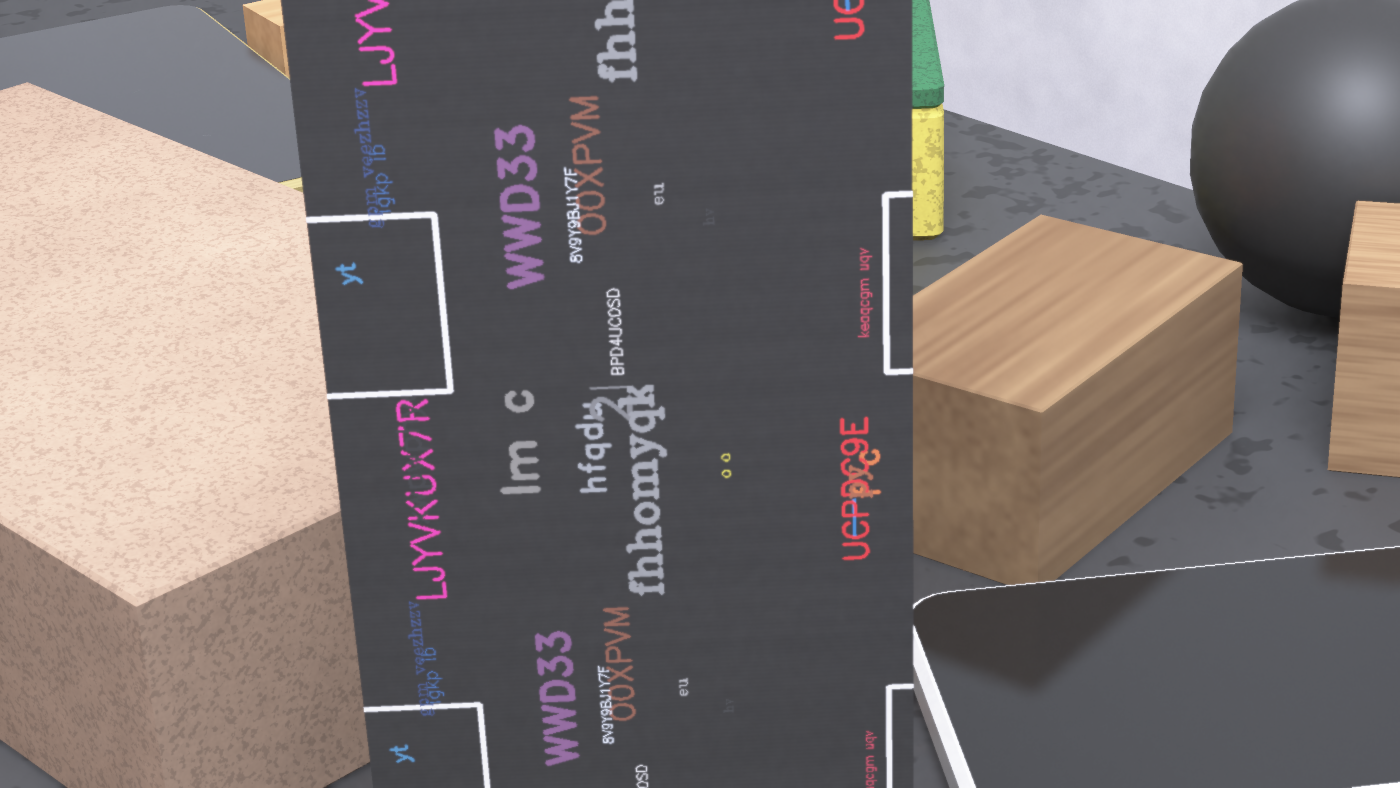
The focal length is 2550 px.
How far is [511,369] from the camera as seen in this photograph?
0.286m

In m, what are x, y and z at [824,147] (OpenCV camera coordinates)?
(0.013, -0.027, 0.275)

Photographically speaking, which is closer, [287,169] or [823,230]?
[823,230]

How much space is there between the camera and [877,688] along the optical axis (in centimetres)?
30.7

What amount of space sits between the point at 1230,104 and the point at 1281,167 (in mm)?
20

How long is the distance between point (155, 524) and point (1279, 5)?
2.372 feet

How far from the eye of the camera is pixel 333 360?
0.937 ft

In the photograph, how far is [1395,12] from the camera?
1.727 ft

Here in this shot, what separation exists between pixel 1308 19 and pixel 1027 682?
0.182m

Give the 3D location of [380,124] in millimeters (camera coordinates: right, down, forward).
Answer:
(-34, -29, 273)

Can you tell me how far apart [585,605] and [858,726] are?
0.122 ft

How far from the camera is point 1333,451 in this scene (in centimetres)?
49.4

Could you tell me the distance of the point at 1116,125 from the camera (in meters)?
1.109

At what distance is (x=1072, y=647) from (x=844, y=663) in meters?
0.133

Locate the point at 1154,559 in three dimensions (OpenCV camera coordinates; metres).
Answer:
(0.084, 0.030, 0.470)

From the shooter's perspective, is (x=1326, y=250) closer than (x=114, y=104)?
Yes

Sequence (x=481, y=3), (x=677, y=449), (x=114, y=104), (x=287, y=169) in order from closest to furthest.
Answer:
(x=481, y=3), (x=677, y=449), (x=287, y=169), (x=114, y=104)

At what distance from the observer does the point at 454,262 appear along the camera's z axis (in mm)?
280

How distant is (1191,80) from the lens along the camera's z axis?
1068 mm

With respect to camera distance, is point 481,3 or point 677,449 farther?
point 677,449

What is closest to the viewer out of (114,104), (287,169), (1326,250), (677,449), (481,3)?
(481,3)

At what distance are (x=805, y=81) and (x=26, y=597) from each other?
187 millimetres

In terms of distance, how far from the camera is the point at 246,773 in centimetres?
40.1
